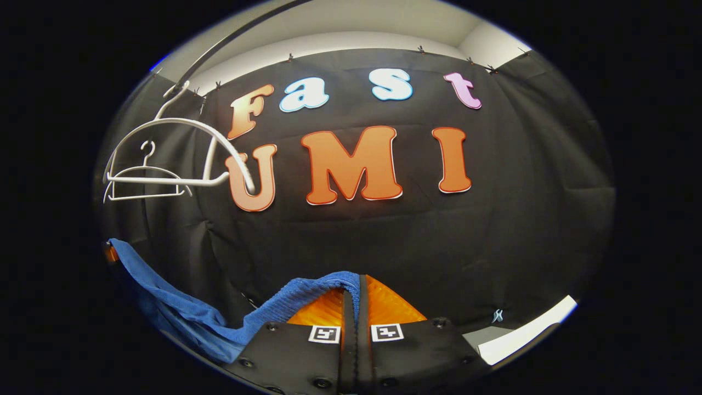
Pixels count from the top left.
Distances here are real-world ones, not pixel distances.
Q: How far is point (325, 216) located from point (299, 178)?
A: 7.9 inches
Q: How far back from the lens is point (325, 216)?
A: 26.4 inches
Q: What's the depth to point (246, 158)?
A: 26.9 inches
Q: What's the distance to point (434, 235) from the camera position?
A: 25.6 inches
